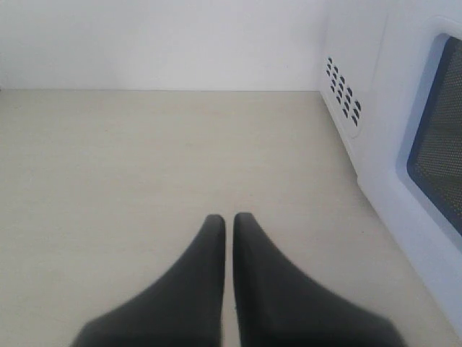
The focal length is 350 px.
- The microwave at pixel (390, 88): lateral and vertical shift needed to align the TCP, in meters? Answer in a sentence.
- To line the gripper up with the microwave at pixel (390, 88), it should move 0.154 m to the right and 0.013 m up.
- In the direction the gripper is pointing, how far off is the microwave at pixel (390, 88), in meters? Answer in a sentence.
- To be level with the microwave at pixel (390, 88), the gripper must still advance 0.247 m.
